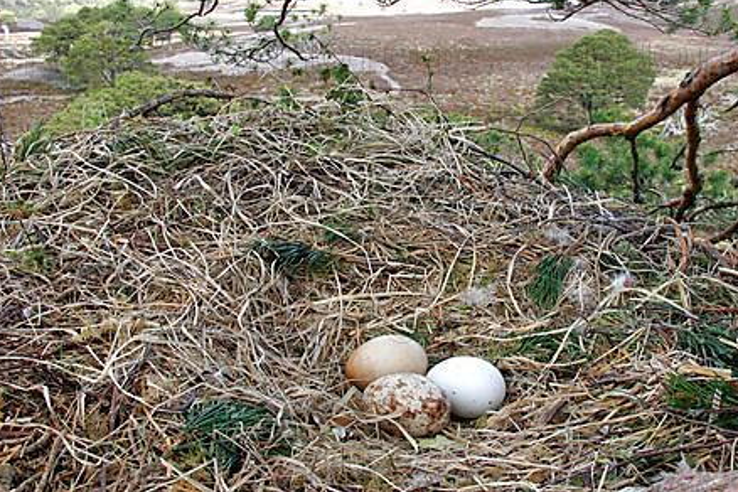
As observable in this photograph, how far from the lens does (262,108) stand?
357 cm

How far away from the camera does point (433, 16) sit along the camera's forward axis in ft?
79.6

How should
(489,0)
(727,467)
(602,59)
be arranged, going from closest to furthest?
1. (727,467)
2. (489,0)
3. (602,59)

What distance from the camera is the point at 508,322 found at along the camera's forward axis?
2.63 m

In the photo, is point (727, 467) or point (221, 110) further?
point (221, 110)

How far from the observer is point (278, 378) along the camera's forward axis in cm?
229

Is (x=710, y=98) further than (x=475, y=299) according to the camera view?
Yes

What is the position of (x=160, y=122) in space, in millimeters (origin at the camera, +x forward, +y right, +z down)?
(3480, -830, -496)

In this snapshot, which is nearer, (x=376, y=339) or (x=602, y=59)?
(x=376, y=339)

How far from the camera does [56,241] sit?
2.67m

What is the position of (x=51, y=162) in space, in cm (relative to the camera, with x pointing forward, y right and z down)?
(307, -111, -29)

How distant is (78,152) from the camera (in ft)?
10.3

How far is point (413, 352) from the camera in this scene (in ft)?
7.94

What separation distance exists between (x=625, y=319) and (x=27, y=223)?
1.83 m

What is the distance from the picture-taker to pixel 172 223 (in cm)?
289

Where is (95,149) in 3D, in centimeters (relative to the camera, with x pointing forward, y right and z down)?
(317, -99, -35)

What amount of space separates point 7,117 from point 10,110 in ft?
1.86

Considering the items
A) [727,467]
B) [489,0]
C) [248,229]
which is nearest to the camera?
[727,467]

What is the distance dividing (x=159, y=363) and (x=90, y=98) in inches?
210

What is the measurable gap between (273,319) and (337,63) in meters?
1.91

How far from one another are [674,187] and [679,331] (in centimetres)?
286

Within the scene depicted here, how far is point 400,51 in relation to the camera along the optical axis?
15.1 m

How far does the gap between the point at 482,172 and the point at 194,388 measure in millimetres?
1621
